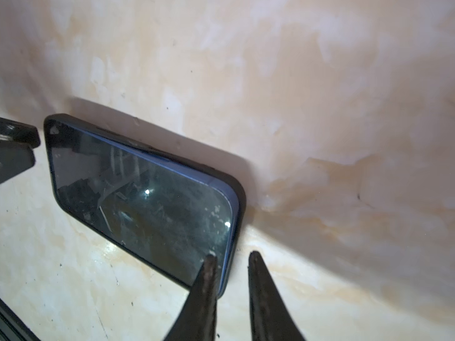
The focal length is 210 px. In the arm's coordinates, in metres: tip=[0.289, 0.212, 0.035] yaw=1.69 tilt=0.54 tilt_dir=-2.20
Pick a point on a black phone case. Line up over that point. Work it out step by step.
Black phone case: pixel (240, 193)
Spot straight below the gripper: (245, 237)
Error right in the picture ~ -0.001 m
Error up in the picture ~ 0.024 m
Picture right, in the arm's axes = (cos(yaw), sin(yaw)) = (cos(1.69), sin(1.69)) = (-0.119, 0.993)
Picture up, in the arm's axes = (-sin(yaw), cos(yaw)) = (-0.993, -0.119)
Move = error right * picture right + error up * picture up = -0.001 * (-0.119, 0.993) + 0.024 * (-0.993, -0.119) = (-0.024, -0.004) m
New position = tip + move = (0.289, 0.212) + (-0.024, -0.004) = (0.265, 0.208) m
Length of the move = sqrt((-0.024)**2 + (-0.004)**2) = 0.024 m
Lined up to begin with (within 0.02 m)? 0.024 >= 0.02, so no
